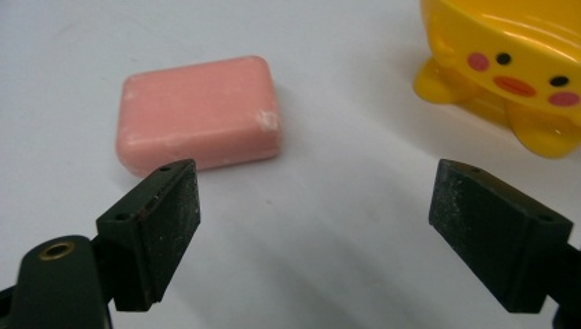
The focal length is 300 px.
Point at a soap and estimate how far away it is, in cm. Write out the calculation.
Location: (199, 111)
Opposite edges: (117, 130), (277, 104)
Size in the image = √((277 - 117)² + (130 - 104)²) = 162 px
True size ≈ 7.4 cm
Distance = focal length · true size / size in the image = 300 · 7.4 / 162 = 13.7 cm
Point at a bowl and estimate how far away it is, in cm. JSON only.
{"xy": [511, 65], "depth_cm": 12.1}
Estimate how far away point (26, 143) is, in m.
0.168
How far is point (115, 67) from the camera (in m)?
0.198
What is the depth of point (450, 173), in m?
0.089
